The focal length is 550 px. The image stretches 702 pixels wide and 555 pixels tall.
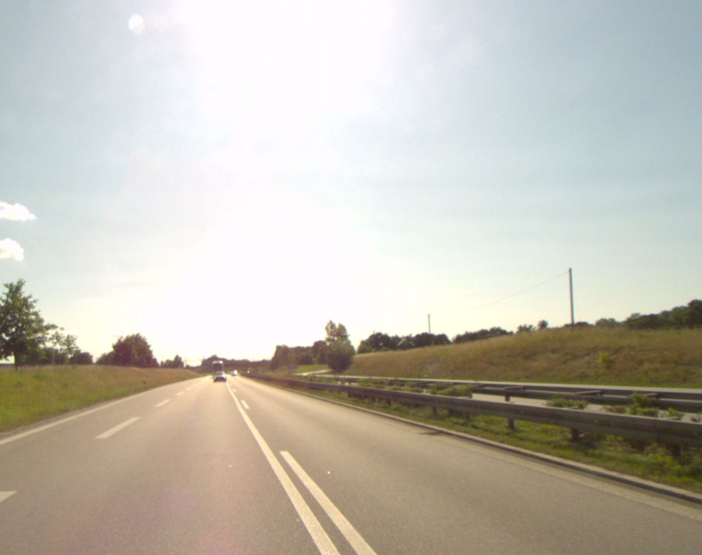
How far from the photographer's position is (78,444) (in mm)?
11205

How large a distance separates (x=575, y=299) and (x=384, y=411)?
4351 centimetres

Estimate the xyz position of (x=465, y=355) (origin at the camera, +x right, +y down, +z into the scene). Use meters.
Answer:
(11.50, 8.47, 63.69)

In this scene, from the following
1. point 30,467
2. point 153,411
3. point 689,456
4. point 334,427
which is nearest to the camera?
point 689,456

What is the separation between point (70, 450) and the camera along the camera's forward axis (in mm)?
10217

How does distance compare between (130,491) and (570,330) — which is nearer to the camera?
(130,491)

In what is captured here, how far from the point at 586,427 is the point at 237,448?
604cm

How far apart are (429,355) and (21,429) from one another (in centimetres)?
6438

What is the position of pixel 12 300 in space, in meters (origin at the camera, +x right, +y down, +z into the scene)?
(-28.81, 1.31, 42.14)

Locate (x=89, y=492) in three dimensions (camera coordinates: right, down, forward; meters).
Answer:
(-3.54, 2.89, 6.61)

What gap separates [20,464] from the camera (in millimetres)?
8629

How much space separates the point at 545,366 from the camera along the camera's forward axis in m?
47.2

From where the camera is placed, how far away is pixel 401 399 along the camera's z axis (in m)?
17.3

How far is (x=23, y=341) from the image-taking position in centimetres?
4029

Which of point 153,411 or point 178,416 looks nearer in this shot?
point 178,416

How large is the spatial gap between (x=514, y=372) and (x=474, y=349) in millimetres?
11318

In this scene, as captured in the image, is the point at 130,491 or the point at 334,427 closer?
the point at 130,491

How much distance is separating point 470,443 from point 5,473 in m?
8.78

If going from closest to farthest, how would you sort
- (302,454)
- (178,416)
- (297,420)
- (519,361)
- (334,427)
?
(302,454)
(334,427)
(297,420)
(178,416)
(519,361)

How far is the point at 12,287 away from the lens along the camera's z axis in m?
41.9

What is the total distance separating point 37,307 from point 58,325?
268 centimetres

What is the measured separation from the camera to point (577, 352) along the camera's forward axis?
4692 centimetres

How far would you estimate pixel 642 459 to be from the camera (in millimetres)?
9150
